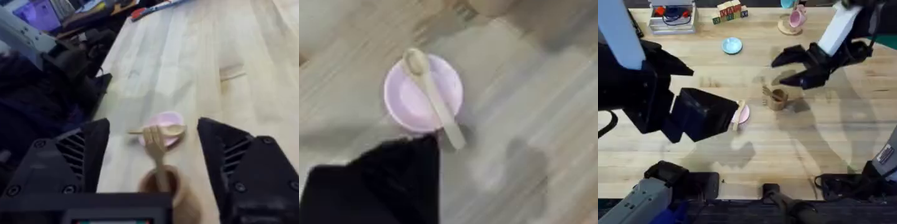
Work out how far the pink plate at pixel 413,106 is from the camera's viewpoint. In cm, please.

47.2

At what distance from the camera does the spot at 343,8 appear in cm?

47.6

Judge whether the spot at 491,109 lies more than 20 centimeters away from the camera.

yes

How far is the spot at 497,144 from me, looking through this camera in cm?

48.9

What depth does the camera see the spot at 593,95 at in cm?

51.2

